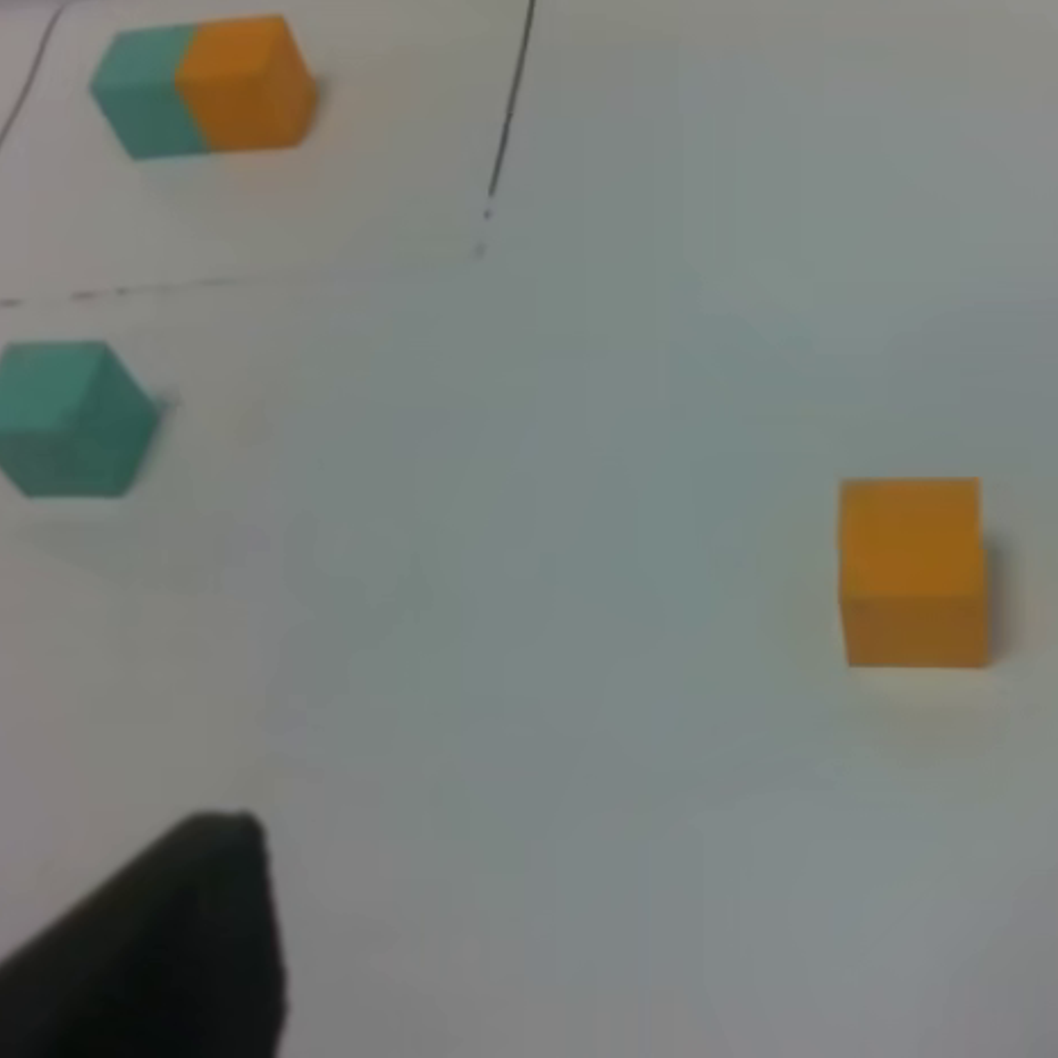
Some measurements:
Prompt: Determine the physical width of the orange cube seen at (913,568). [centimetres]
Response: 3.9 cm, roughly.

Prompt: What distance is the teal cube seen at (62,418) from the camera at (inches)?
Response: Estimated at 18.5 in.

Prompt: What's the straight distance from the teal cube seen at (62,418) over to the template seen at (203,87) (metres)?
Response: Best guess: 0.188 m.

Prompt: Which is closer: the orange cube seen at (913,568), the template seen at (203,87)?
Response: That's the orange cube.

